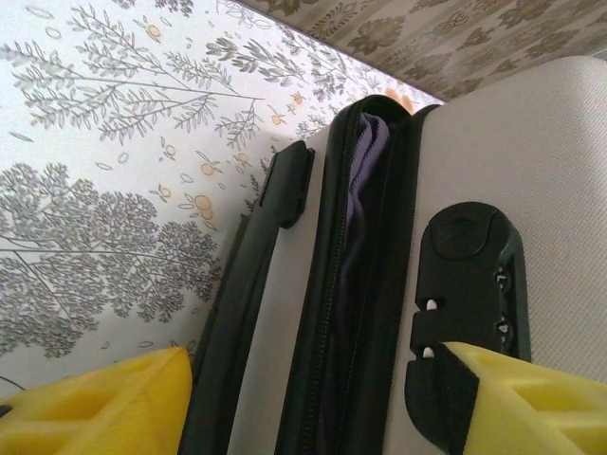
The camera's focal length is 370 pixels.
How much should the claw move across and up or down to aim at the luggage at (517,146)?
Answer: 8.4 cm to the right, then 3.7 cm up
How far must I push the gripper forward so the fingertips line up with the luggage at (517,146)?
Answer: around 8.0 cm
